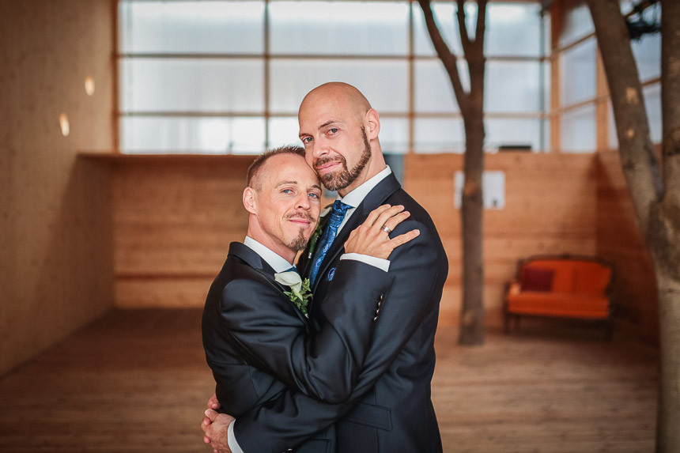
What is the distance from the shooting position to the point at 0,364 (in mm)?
5699

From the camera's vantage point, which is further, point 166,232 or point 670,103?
point 166,232

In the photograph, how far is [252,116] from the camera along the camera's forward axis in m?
10.2

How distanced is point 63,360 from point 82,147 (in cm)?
314

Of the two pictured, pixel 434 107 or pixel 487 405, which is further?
pixel 434 107

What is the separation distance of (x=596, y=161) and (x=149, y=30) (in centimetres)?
736

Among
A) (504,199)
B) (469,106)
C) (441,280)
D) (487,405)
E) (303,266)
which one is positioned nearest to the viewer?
(441,280)

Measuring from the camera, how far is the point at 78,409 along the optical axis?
4852 millimetres

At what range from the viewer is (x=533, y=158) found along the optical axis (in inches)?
318

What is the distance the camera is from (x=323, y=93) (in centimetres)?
199

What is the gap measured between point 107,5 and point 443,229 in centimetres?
649

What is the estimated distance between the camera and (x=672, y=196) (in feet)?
9.72

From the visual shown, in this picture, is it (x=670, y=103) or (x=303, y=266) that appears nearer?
(x=303, y=266)

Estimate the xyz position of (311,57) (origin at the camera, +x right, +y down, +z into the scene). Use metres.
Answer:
(-0.49, -2.88, 10.30)

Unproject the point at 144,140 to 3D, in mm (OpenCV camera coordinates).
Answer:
(-3314, -1460, 10242)

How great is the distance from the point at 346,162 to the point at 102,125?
27.4ft

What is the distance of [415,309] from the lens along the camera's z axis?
1733 mm

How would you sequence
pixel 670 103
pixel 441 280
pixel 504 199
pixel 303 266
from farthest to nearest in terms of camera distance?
pixel 504 199 → pixel 670 103 → pixel 303 266 → pixel 441 280

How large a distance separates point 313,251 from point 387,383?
1.94 ft

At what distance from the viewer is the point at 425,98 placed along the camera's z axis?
34.5ft

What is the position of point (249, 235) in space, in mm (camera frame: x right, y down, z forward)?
(-302, 29, 2020)

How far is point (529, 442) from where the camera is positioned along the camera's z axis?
4.20 meters

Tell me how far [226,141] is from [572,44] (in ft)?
19.3
